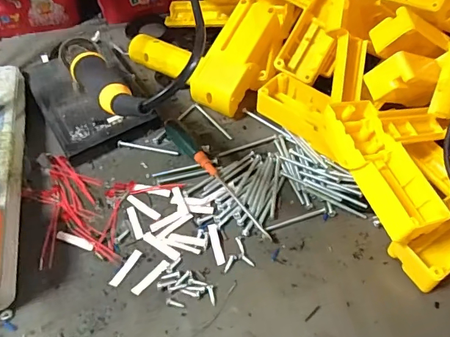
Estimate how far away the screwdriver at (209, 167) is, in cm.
36.0
